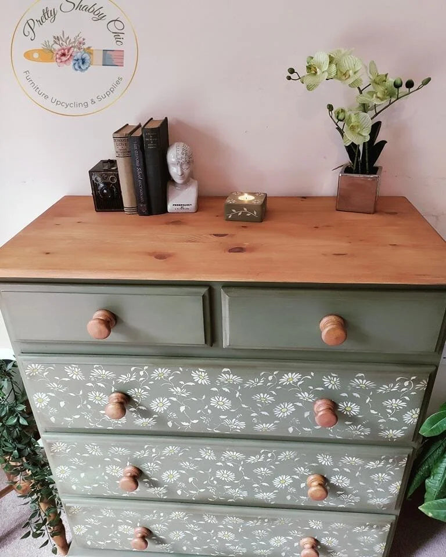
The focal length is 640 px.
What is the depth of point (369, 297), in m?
1.207
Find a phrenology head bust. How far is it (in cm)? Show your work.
Location: (180, 162)
Edges: (178, 141), (182, 183)
Size in the image = √((182 - 178)² + (183 - 141)²) = 42 px
True size ≈ 9.5 cm
Distance from the camera = focal length × true size / size in the image = 640 × 9.5 / 42 = 144.8 cm
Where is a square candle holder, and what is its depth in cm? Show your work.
Location: (245, 206)
Edges: (225, 208), (266, 205)
Size in the image = √((266 - 225)² + (208 - 205)²) = 41 px
True size ≈ 9.0 cm
Distance from the camera = focal length × true size / size in the image = 640 × 9.0 / 41 = 140.5 cm
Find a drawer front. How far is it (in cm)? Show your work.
Location: (227, 396)
Edges: (27, 390), (421, 402)
Size in the image = √((421 - 27)² + (402 - 390)²) = 394 px
True size ≈ 82.5 cm
Distance from the camera = focal length × true size / size in the image = 640 × 82.5 / 394 = 134.0 cm
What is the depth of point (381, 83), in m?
1.346
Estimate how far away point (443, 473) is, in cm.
153.1
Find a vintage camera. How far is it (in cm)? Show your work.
Location: (106, 186)
Edges: (102, 161), (110, 210)
Size in the image = √((110 - 102)² + (210 - 161)²) = 50 px
True size ≈ 11.5 cm
Distance from the camera = focal length × true size / size in the image = 640 × 11.5 / 50 = 147.2 cm
